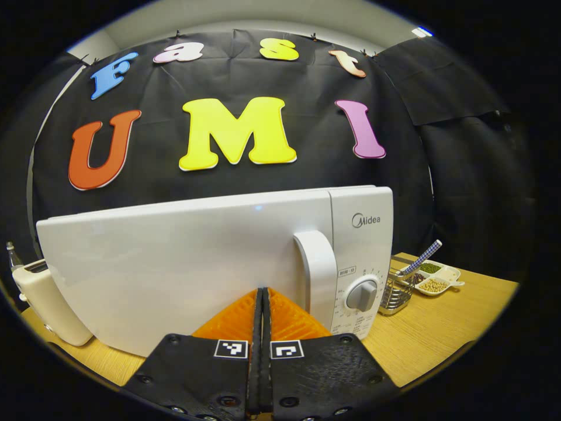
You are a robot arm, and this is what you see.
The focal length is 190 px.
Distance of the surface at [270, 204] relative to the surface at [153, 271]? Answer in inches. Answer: about 4.3 inches
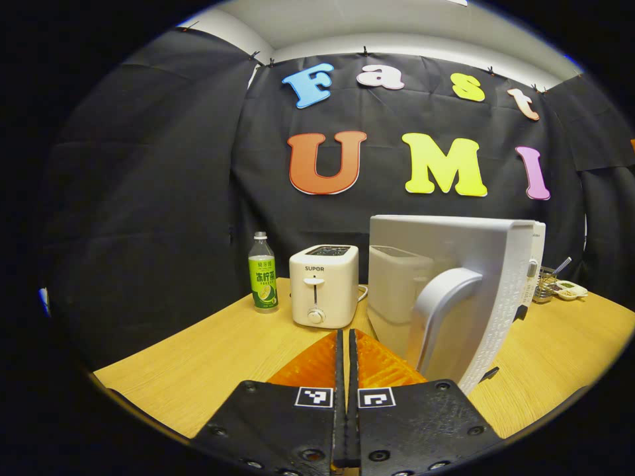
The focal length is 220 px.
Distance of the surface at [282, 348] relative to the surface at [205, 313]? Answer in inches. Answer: about 20.7 inches
